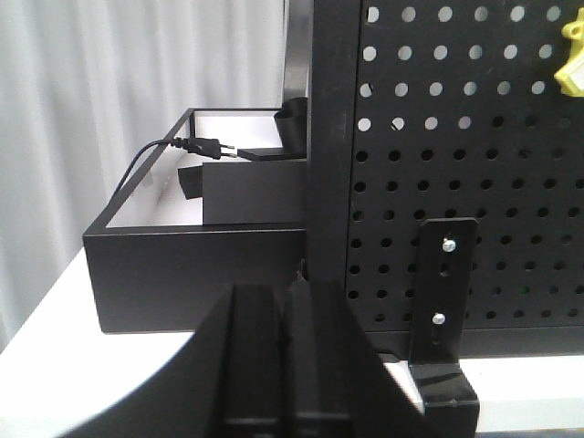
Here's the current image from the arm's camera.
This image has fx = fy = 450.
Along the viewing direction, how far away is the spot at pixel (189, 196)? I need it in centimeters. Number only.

46.5

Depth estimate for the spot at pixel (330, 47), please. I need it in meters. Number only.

0.198

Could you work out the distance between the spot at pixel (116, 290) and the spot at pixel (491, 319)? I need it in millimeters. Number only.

225

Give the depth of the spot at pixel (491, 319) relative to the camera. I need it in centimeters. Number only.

26.0

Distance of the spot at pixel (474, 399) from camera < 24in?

yes

